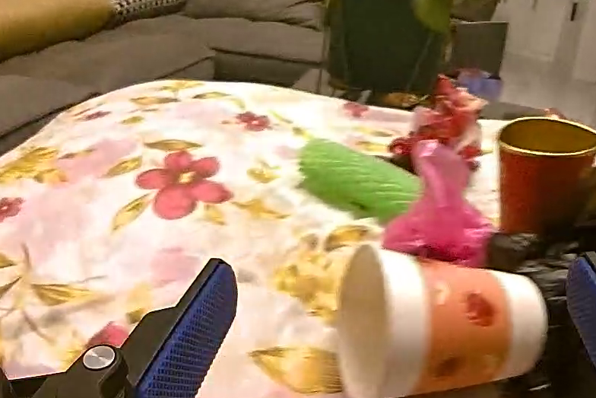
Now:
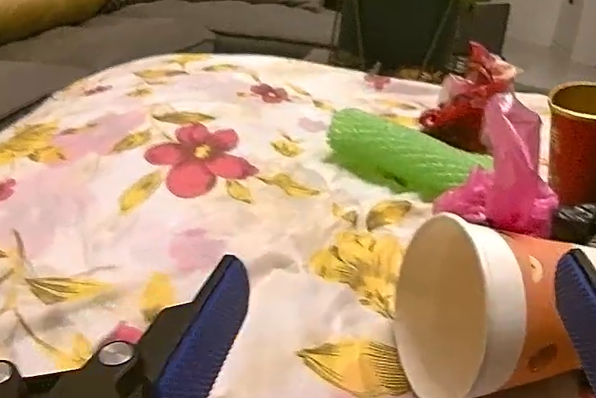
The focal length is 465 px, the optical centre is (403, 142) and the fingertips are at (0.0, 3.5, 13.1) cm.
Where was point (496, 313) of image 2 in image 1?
[399, 332]
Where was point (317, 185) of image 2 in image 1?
[285, 209]
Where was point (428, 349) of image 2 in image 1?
[355, 356]
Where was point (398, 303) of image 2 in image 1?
[337, 316]
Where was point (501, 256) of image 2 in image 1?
[410, 283]
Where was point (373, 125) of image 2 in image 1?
[340, 155]
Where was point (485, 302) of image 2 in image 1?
[389, 322]
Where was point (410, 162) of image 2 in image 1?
[369, 190]
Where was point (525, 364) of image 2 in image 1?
[431, 374]
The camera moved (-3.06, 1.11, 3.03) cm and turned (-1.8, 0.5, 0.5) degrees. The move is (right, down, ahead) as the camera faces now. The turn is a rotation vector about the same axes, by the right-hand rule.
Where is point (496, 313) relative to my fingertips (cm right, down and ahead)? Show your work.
Match in image 1: (399, 332)
Lens distortion: large, but it mostly cancels out here
With the camera's turn undone = (399, 332) rotated by (1.8, -0.5, -0.5) degrees = (397, 315)
Disparity in x = 397 - 496 = -99 px
Pixels from centre = 397 - 403 = -6 px
Depth = (focal length × move right - pixels from centre × move ahead) / disparity = (465 × (-3.06) - (-6) × 3.03) / (-99) = (-1422.9 - (-18.18)) / (-99) = -1404.72 / (-99) = 14.2 cm
Right of the camera ≈ 3.0 cm
Down from the camera ≈ 5.5 cm
From the fingertips = (right, down, depth) - fingertips = (3.0, 5.5, 14.2) - (0.0, 3.5, 13.1) = (3.0, 2.0, 1.1) cm
Between the fingers? no
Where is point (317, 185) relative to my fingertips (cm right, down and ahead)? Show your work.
Match in image 1: (285, 209)
Lens distortion: too large to triangulate
Depth by eye ≈ 27.6 cm
Right of the camera = (x - centre x) × depth / focal length = (317 - 403) × 27.6 / 465 = -5.1 cm
Down from the camera = (y - centre y) × depth / focal length = (185 - 142) × 27.6 / 465 = 2.6 cm
From the fingertips = (right, down, depth) - fingertips = (-5.1, 2.6, 27.6) - (0.0, 3.5, 13.1) = (-5.1, -0.9, 14.5) cm
Between the fingers? no
